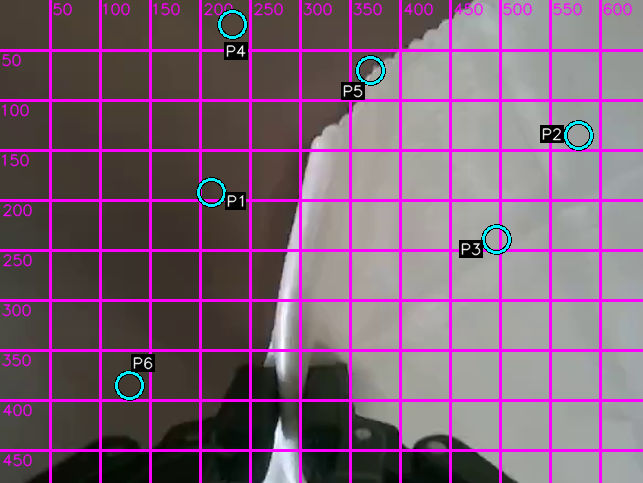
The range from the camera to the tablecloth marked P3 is 17.4 centimetres.
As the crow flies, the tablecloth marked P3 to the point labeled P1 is 11.4 centimetres.
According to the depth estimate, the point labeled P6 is 16.2 centimetres from the camera.
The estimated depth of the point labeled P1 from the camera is 15.3 centimetres.
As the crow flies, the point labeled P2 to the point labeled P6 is 20.0 centimetres.
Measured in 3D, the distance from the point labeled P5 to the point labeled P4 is 5.0 centimetres.
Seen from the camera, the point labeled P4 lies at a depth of 14.5 centimetres.
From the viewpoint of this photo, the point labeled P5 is 15.4 centimetres away.
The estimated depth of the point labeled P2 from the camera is 16.8 centimetres.
